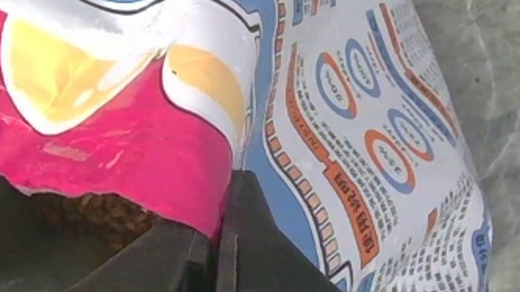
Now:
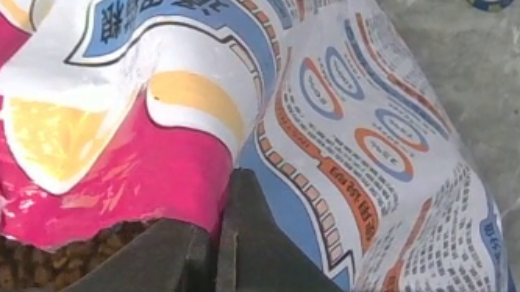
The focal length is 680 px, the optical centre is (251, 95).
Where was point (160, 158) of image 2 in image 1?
moved
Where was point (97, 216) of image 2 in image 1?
moved
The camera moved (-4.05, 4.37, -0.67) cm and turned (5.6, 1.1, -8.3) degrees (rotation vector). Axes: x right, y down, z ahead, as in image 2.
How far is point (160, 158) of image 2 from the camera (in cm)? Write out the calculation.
Match in image 1: it moved, so can't triangulate
Estimated depth ~ 13.3 cm
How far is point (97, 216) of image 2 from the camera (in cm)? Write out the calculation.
Match in image 1: it moved, so can't triangulate
Estimated depth ~ 13.4 cm
